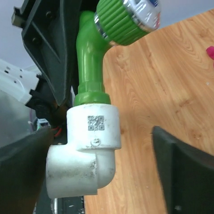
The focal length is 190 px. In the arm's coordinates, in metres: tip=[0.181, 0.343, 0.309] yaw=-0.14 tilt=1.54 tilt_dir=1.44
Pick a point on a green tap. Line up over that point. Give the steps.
Green tap: at (90, 67)
Spot straight below the gripper: (147, 205)
Offset right in the image ~ 0.002 m
Offset up in the image ~ 0.033 m
Image right, in the arm's axes = (cos(yaw), sin(yaw)) = (cos(-0.14), sin(-0.14)) = (0.990, -0.140)
Image up, in the arm's axes = (-sin(yaw), cos(yaw)) = (0.140, 0.990)
Move = offset right * image right + offset up * image up = 0.002 * (0.990, -0.140) + 0.033 * (0.140, 0.990) = (0.007, 0.032) m
Goal = tip + move = (0.181, 0.343) + (0.007, 0.032) = (0.188, 0.375) m
Distance to move = sqrt(0.007**2 + 0.032**2) = 0.033 m
Already lined up (within 0.02 m)? 0.033 >= 0.02, so no
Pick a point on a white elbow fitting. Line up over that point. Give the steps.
White elbow fitting: at (89, 147)
Spot straight below the gripper: (147, 205)
Offset right in the image ~ 0.001 m
Offset up in the image ~ -0.025 m (measured in the arm's xy plane; from this camera angle, the point appears above the landing spot)
Image right, in the arm's axes = (cos(yaw), sin(yaw)) = (cos(-0.14), sin(-0.14)) = (0.990, -0.140)
Image up, in the arm's axes = (-sin(yaw), cos(yaw)) = (0.140, 0.990)
Move = offset right * image right + offset up * image up = 0.001 * (0.990, -0.140) + (-0.025) * (0.140, 0.990) = (-0.003, -0.025) m
Goal = tip + move = (0.181, 0.343) + (-0.003, -0.025) = (0.178, 0.318) m
Distance to move = sqrt((-0.003)**2 + (-0.025)**2) = 0.025 m
Already lined up (within 0.02 m)? 0.025 >= 0.02, so no
